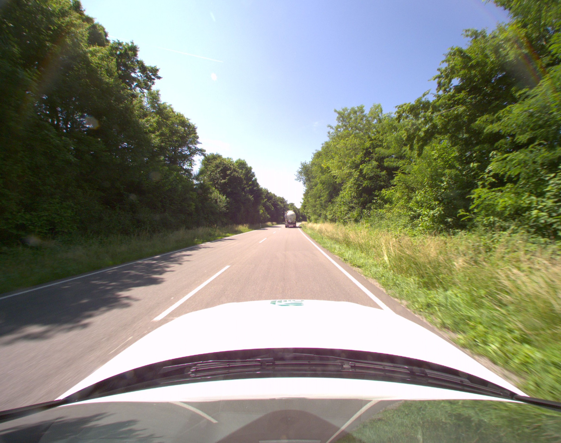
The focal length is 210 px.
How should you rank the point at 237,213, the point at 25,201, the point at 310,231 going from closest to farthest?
the point at 25,201 < the point at 310,231 < the point at 237,213

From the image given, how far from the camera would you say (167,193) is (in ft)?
64.1

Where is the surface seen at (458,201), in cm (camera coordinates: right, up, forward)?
(652, 71, 788)

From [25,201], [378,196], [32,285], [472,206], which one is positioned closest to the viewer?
[32,285]

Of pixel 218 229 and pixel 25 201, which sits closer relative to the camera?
pixel 25 201

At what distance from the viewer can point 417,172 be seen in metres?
10.5

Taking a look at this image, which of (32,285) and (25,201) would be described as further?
(25,201)

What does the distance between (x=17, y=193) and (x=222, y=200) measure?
88.4ft

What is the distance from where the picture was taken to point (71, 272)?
20.6 feet

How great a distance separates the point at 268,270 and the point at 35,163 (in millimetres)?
11768

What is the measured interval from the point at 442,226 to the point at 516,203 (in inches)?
98.2

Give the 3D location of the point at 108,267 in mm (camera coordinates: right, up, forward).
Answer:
(-5991, -1572, 7147)

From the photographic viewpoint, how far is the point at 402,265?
5.91 meters

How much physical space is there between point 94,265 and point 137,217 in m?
10.1

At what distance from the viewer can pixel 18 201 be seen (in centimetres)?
874

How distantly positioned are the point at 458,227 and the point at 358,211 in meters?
10.6

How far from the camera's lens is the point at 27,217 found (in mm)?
8742

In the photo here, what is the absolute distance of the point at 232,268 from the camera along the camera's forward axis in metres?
6.83

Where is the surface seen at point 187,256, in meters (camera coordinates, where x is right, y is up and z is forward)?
(-4.32, -1.60, 9.40)

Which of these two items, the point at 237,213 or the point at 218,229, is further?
the point at 237,213

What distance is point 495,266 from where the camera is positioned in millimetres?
3946

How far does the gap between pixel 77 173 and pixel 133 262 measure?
696 centimetres

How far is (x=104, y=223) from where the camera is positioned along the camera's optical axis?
13.4 m
